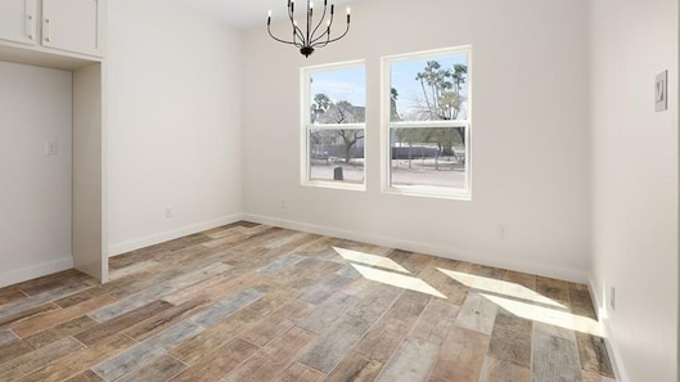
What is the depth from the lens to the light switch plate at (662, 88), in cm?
123.7
